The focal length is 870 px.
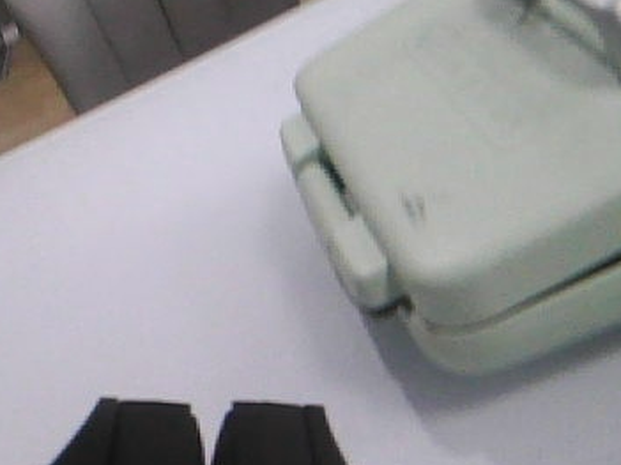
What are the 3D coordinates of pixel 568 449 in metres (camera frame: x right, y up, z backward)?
(0.119, -0.101, -0.417)

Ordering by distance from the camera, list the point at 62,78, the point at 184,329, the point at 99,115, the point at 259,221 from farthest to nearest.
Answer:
the point at 62,78, the point at 99,115, the point at 259,221, the point at 184,329

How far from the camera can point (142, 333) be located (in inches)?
23.66

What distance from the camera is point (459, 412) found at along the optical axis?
1.489 ft

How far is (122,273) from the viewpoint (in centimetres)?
67.2

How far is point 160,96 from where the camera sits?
0.914 metres

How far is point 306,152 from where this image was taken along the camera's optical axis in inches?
21.12

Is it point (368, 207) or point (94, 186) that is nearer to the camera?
point (368, 207)

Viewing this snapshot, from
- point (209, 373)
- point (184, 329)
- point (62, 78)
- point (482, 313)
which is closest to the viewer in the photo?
point (482, 313)

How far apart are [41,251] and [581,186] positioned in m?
0.495

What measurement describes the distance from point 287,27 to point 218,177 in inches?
10.37

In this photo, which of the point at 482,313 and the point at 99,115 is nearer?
the point at 482,313

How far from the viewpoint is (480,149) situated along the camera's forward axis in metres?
0.444

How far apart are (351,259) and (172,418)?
0.339 m

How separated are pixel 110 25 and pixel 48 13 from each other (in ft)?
0.439

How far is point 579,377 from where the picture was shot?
1.465 ft

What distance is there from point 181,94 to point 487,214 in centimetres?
55.1

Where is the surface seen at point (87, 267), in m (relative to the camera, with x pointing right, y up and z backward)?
(-0.183, -0.029, -0.698)

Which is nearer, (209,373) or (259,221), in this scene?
(209,373)

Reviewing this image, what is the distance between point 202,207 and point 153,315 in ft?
0.413

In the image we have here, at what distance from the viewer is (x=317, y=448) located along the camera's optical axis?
4.07 inches

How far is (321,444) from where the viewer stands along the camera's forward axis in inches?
4.10

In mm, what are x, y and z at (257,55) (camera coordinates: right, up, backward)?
(-55, 182, -903)
